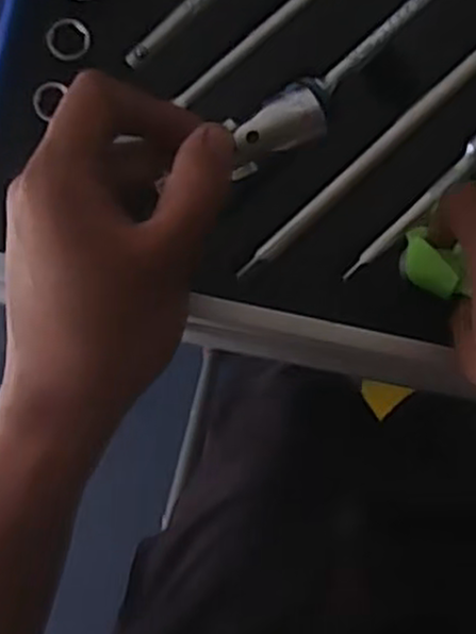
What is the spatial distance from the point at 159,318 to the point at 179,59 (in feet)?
0.505

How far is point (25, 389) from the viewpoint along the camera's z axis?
0.289m

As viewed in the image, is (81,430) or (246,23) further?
(246,23)

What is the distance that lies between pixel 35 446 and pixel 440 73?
0.274 meters

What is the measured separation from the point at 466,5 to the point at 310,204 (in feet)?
0.454

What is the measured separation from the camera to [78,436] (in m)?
0.292

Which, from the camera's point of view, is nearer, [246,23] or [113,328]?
[113,328]

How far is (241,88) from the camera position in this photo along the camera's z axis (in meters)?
0.389

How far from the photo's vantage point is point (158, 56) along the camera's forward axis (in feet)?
1.260

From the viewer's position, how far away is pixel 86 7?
383 millimetres

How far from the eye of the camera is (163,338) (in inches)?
11.80

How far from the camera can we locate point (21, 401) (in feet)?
0.947

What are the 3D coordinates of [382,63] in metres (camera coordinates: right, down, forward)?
(0.075, -0.131, 0.402)

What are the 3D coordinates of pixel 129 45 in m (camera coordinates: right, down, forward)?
(-0.052, -0.130, 0.383)

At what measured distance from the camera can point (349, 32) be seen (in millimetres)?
402

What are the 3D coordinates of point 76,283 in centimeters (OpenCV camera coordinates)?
(-5.7, -1.2, 28.4)

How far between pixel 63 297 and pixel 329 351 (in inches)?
5.06

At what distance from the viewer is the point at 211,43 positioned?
0.390 m

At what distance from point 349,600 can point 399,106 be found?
0.826 feet

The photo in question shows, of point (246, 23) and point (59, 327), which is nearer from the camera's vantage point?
point (59, 327)

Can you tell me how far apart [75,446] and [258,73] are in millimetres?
207
